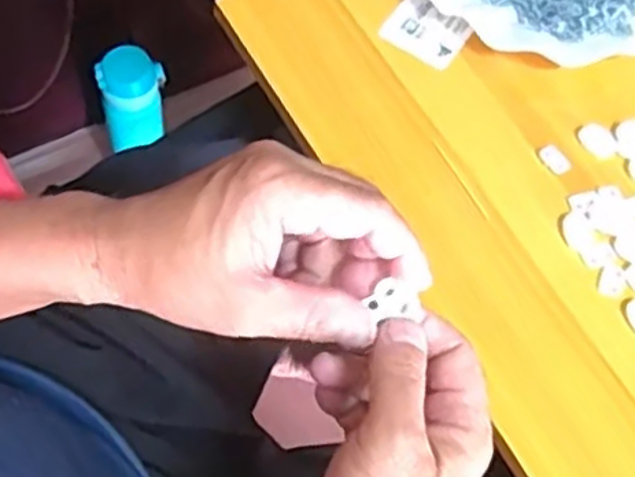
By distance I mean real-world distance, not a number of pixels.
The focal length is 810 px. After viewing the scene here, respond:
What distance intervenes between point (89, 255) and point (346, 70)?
25.2 centimetres

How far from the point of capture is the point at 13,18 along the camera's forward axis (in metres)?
0.86

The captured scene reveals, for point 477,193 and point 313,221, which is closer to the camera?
point 313,221

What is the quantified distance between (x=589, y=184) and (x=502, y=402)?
0.15 metres

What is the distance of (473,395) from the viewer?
0.35 meters

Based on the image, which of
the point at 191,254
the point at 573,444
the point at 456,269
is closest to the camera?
the point at 191,254

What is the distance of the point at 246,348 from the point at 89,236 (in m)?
0.25

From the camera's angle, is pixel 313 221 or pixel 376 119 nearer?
pixel 313 221

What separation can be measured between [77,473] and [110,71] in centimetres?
57.9

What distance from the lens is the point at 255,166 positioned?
33.0 centimetres

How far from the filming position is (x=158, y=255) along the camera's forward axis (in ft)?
1.08

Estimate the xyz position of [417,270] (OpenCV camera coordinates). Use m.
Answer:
(0.042, 0.014, 0.355)

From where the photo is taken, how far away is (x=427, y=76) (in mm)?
536

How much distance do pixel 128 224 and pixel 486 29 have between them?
12.21 inches

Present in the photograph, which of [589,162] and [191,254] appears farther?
[589,162]

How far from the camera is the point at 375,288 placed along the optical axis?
0.36 m

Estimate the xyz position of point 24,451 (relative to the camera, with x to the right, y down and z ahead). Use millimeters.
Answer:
(-124, 90, 329)

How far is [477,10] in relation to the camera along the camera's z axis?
21.82 inches

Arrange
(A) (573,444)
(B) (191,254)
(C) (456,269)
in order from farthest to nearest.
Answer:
(C) (456,269) > (A) (573,444) > (B) (191,254)

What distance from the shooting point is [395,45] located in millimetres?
542

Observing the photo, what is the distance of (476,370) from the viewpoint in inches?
14.20

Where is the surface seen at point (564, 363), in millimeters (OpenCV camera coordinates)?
(135, 70, 458)

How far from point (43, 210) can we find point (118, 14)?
62.0 cm
